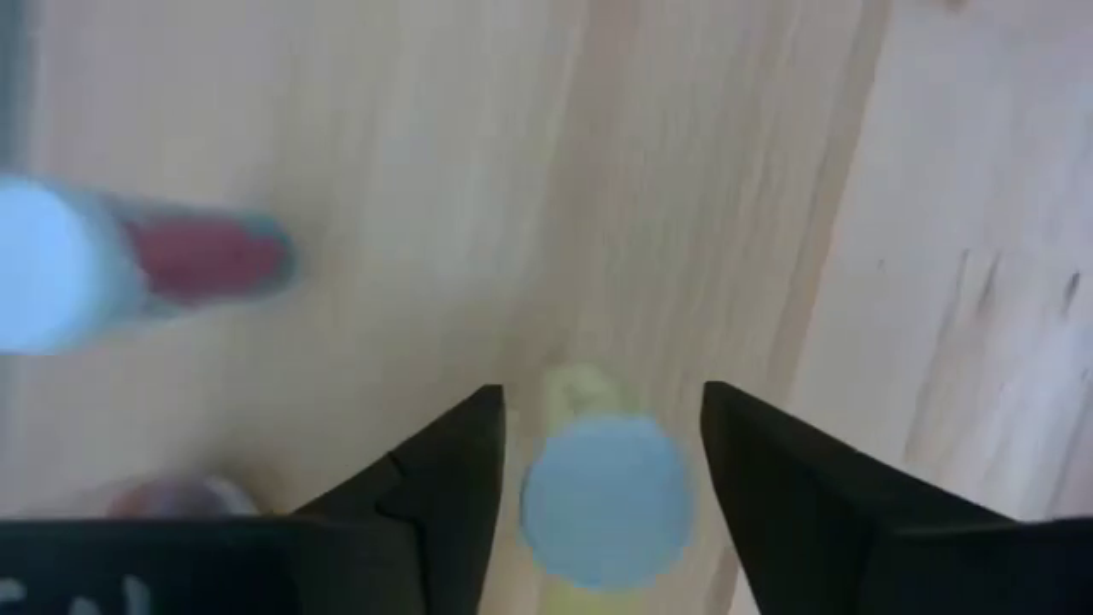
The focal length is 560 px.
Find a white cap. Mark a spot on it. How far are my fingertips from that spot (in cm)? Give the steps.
Where the fingertips would meet: pixel (603, 409), depth: about 11.0 cm
White cap: pixel (70, 275), depth: about 8.2 cm
Ahead = object depth - fingertip depth = 8.2 - 11.0 = -2.8 cm
Right of the fingertips: about -8.2 cm
Down from the fingertips: about -2.5 cm
Total distance = sqrt(ahead^2 + right^2 + down^2) = sqrt((-2.8)^2 + (-8.2)^2 + (-2.5)^2) = 9.0 cm
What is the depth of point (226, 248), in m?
0.120
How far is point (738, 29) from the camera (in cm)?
13.3
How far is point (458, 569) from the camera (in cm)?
7.3
